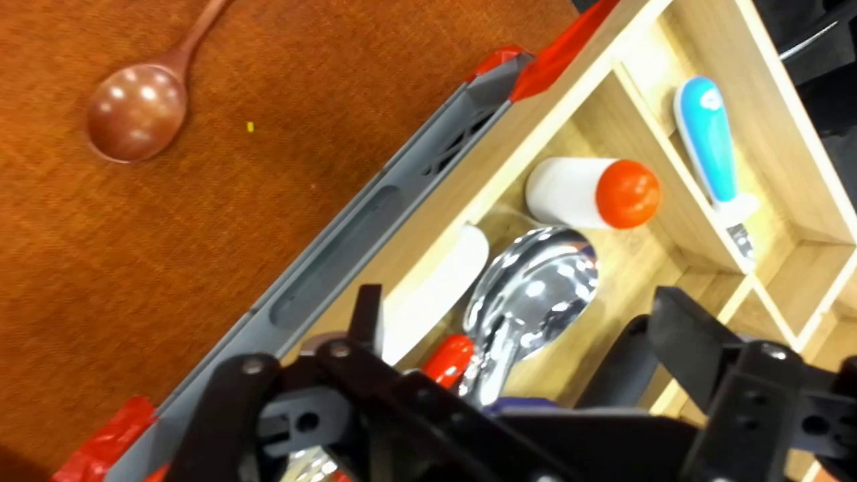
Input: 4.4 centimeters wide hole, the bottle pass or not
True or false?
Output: True
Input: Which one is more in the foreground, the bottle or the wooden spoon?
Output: The bottle
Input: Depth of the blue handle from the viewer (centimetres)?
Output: 26.1 centimeters
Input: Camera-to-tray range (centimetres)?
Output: 21.0 centimeters
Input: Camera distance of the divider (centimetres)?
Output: 25.6 centimeters
